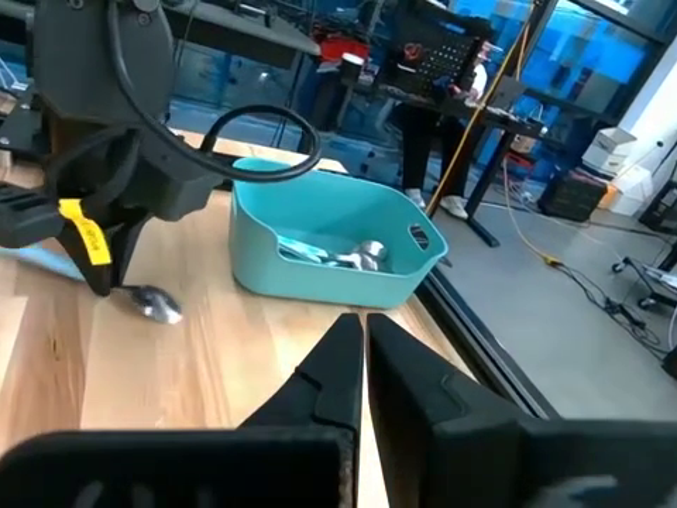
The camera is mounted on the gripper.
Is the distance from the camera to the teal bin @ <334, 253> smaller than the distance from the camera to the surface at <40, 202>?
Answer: no
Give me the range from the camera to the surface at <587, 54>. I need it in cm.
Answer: 449.7 cm
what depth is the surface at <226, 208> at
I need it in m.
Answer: 0.533 m
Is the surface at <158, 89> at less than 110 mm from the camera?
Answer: no
